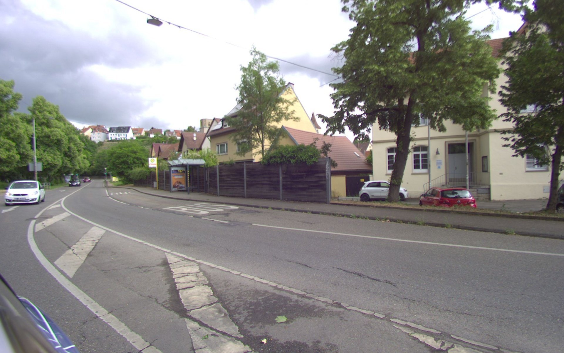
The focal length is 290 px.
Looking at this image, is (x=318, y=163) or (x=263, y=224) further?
(x=318, y=163)

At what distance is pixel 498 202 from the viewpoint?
1888 centimetres

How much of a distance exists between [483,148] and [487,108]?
10.9 meters

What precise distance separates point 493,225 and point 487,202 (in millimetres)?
14105

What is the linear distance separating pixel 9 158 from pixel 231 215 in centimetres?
3640

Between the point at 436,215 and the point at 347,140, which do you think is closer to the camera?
the point at 436,215

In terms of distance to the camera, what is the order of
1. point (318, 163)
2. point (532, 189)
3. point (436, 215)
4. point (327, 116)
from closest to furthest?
point (436, 215)
point (318, 163)
point (327, 116)
point (532, 189)

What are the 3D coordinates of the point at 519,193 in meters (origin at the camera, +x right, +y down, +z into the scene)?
(15.70, 1.15, 19.00)

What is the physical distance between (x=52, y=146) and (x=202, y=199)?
46.5 metres

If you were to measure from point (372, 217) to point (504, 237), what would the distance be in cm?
357

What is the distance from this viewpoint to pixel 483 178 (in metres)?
21.6

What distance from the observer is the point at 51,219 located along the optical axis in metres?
11.3

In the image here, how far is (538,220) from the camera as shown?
796 centimetres

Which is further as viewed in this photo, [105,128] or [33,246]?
[105,128]

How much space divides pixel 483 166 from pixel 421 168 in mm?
4078

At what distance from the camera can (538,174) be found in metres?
18.7

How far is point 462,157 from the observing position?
911 inches

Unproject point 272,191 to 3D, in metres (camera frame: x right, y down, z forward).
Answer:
(-0.27, 0.84, 15.82)

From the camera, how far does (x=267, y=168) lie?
16.2m

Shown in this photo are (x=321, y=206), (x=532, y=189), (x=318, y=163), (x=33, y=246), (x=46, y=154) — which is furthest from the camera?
(x=46, y=154)

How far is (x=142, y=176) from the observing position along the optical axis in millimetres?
40792

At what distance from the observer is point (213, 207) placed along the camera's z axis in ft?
48.9

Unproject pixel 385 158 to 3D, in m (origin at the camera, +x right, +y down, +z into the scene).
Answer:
(9.02, -1.37, 24.50)
